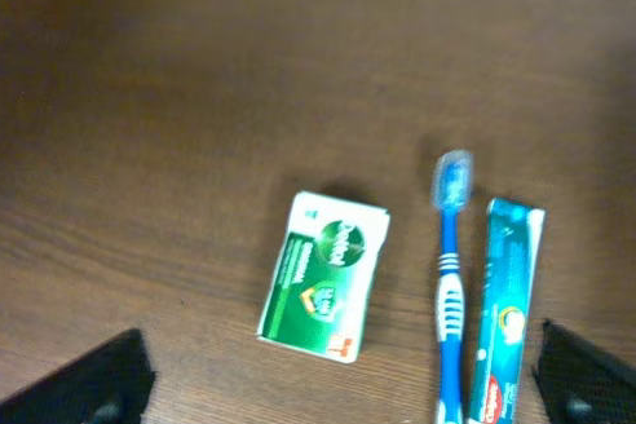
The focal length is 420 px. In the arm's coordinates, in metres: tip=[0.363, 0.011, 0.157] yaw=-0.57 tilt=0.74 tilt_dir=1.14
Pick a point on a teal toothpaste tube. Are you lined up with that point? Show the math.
Teal toothpaste tube: pixel (515, 219)
Going straight down, the gripper lands at: (377, 330)
Gap right in the image: about 0.083 m
Gap up in the image: about 0.065 m
Image right, in the arm's axes = (cos(yaw), sin(yaw)) = (cos(-0.57), sin(-0.57)) = (0.842, -0.540)
Image up, in the arm's axes = (-sin(yaw), cos(yaw)) = (0.540, 0.842)
Move = gap right * image right + gap up * image up = 0.083 * (0.842, -0.540) + 0.065 * (0.540, 0.842) = (0.105, 0.010) m
Target = tip + move = (0.363, 0.011) + (0.105, 0.010) = (0.468, 0.021) m
Distance to move = sqrt(0.105^2 + 0.010^2) = 0.105 m
Lined up (within 0.02 m)? 0.105 >= 0.02, so no
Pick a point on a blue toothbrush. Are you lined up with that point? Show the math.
Blue toothbrush: pixel (454, 169)
Going straight down, the gripper lands at: (377, 330)
Gap right in the image: about 0.048 m
Gap up in the image: about 0.095 m
Image right, in the arm's axes = (cos(yaw), sin(yaw)) = (cos(-0.57), sin(-0.57)) = (0.842, -0.540)
Image up, in the arm's axes = (-sin(yaw), cos(yaw)) = (0.540, 0.842)
Move = gap right * image right + gap up * image up = 0.048 * (0.842, -0.540) + 0.095 * (0.540, 0.842) = (0.092, 0.054) m
Target = tip + move = (0.363, 0.011) + (0.092, 0.054) = (0.455, 0.065) m
Distance to move = sqrt(0.092^2 + 0.054^2) = 0.107 m
Lined up (within 0.02 m)? 0.107 >= 0.02, so no
